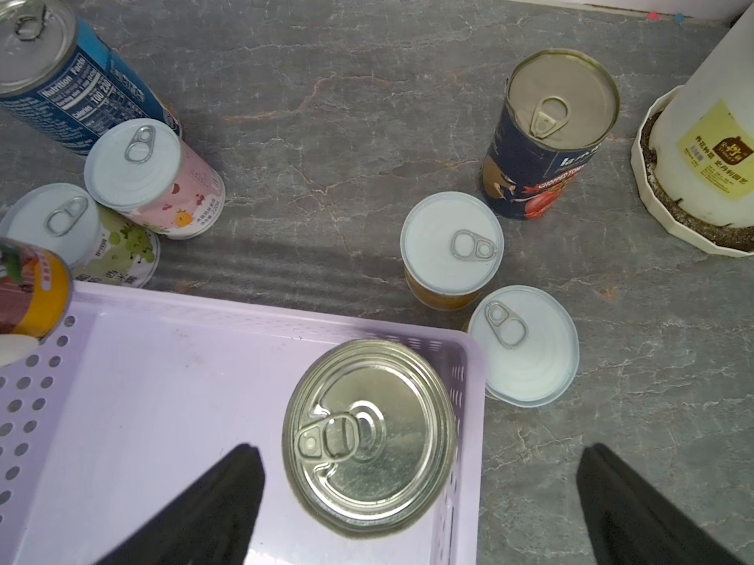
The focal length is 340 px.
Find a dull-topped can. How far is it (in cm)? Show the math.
Location: (148, 177)
Opposite edges: (134, 221), (179, 139)
Span in pixels = √((179 − 134)² + (221 − 139)²) = 94 px
Actual span ≈ 6.9 cm
Distance = focal length × actual span ÷ span in pixels = 340 × 6.9 ÷ 94 = 25.0 cm
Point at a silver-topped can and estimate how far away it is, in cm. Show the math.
Location: (369, 436)
Opposite edges: (282, 438), (455, 438)
Span in pixels = 455 − 282 = 173 px
Actual span ≈ 8.5 cm
Distance = focal length × actual span ÷ span in pixels = 340 × 8.5 ÷ 173 = 16.7 cm
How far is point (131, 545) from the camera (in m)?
0.060
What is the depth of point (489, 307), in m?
0.232
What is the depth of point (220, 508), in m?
0.078
